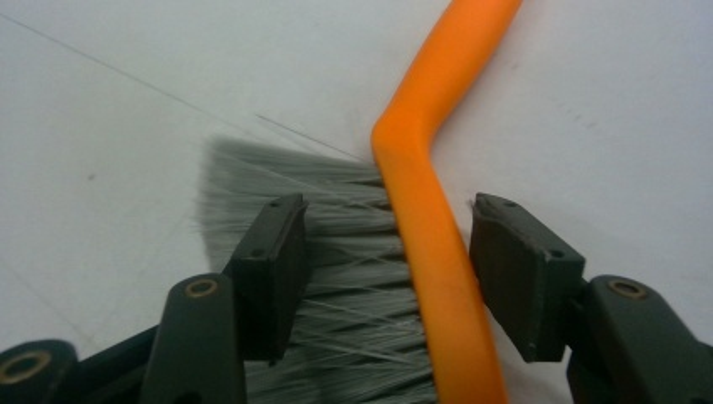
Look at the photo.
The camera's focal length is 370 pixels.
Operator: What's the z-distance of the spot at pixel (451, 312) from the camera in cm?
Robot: approx. 8.8cm
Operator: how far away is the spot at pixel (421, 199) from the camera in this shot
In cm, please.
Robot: approx. 9.9cm
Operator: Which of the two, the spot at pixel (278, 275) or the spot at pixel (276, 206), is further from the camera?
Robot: the spot at pixel (276, 206)
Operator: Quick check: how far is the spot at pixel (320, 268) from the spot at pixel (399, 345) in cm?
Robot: approx. 2.9cm
